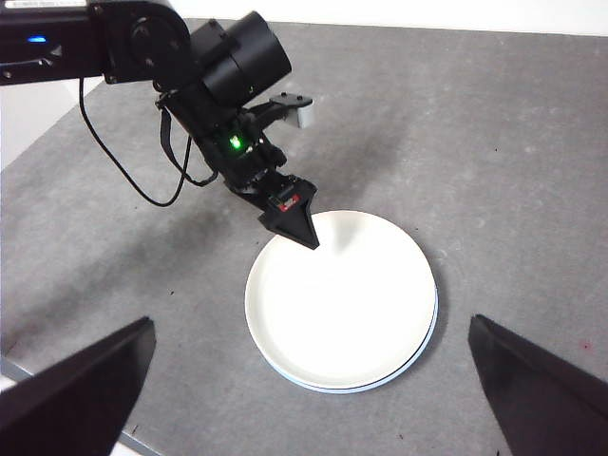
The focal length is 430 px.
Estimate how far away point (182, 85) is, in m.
0.336
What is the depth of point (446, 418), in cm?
39.1
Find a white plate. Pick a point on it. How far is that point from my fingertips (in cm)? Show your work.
Where the fingertips would meet: pixel (315, 329), depth: about 12.3 cm
White plate: pixel (340, 313), depth: about 46.9 cm
Forward = object depth - fingertip depth = 46.9 - 12.3 = 34.6 cm
Right of the fingertips: about 3.1 cm
Down from the fingertips: about 6.6 cm
Straight-line distance = sqrt(forward^2 + right^2 + down^2) = sqrt(34.6^2 + 3.1^2 + 6.6^2) = 35.4 cm
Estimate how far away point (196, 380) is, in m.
0.460
